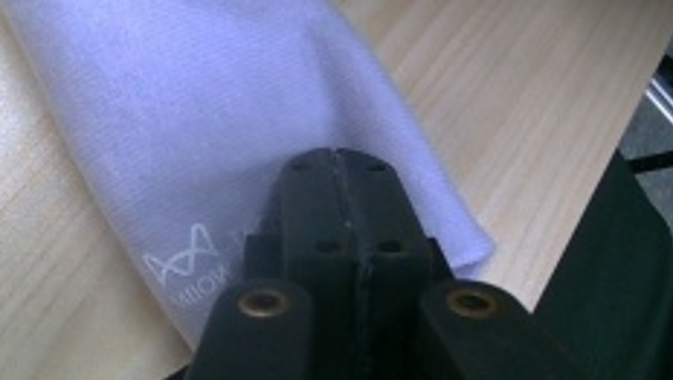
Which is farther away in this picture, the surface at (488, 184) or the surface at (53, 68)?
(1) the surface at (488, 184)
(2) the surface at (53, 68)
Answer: (1)
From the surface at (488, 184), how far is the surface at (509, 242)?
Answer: 1.5cm
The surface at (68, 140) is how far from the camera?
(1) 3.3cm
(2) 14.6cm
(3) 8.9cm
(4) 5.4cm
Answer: (3)
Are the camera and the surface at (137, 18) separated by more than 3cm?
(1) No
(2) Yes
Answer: (2)
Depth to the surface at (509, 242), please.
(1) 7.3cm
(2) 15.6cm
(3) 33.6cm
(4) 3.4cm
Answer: (2)
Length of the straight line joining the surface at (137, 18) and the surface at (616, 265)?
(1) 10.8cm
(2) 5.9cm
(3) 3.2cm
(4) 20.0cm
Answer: (4)
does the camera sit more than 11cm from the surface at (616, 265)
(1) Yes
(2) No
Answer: (1)
